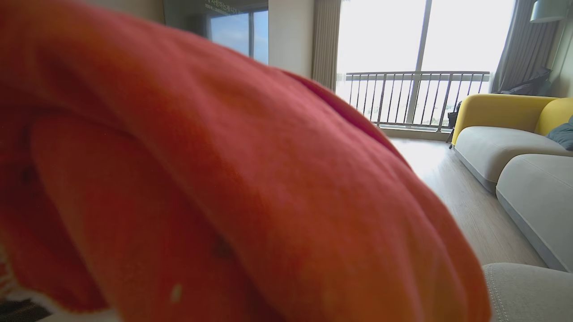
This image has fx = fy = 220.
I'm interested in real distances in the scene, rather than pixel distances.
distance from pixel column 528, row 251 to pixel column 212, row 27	2.15 m
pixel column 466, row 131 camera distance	1.86 m
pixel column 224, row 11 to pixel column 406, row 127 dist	2.56 m
